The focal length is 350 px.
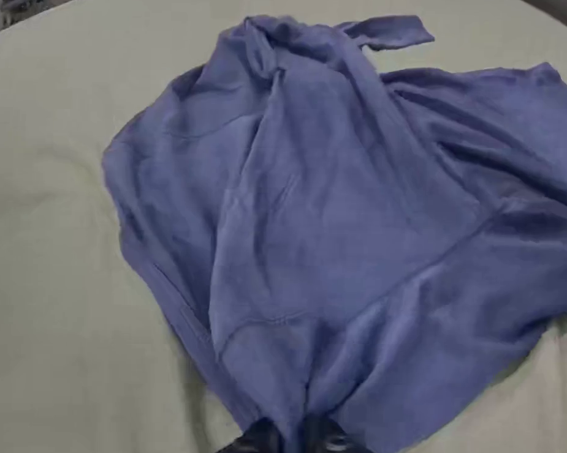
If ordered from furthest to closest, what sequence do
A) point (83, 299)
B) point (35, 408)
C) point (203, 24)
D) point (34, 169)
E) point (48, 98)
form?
point (203, 24) > point (48, 98) > point (34, 169) > point (83, 299) > point (35, 408)

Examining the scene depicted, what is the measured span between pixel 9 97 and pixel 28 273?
0.390 m

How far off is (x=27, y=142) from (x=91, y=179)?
13.9 centimetres

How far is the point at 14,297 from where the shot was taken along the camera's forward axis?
0.186 m

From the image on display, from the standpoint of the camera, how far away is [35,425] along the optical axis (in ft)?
0.462

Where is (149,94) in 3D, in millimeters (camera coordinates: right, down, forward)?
(-139, -141, 336)

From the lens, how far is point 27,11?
9.834ft

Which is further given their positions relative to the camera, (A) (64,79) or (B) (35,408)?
(A) (64,79)

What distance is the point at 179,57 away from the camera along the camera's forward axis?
0.397 metres

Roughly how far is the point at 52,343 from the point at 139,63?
36.5cm

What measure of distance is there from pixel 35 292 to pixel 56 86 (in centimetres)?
34.3

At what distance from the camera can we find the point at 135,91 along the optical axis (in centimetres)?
34.5

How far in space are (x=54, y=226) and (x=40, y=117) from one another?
0.675 feet

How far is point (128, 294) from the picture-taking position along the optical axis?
188 millimetres

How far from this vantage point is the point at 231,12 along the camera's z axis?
1.695ft

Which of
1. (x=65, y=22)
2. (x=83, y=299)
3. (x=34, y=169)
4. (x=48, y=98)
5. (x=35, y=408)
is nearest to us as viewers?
(x=35, y=408)

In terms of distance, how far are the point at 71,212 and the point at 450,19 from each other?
0.649 metres

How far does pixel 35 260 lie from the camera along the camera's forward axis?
20.5cm

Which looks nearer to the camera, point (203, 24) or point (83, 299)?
point (83, 299)

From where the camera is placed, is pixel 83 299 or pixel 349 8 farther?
pixel 349 8

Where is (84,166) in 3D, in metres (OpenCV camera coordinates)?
(-0.168, -0.054, 0.266)

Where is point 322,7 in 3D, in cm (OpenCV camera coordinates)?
(6.4, -37.6, 52.2)

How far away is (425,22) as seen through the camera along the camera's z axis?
48.7 centimetres
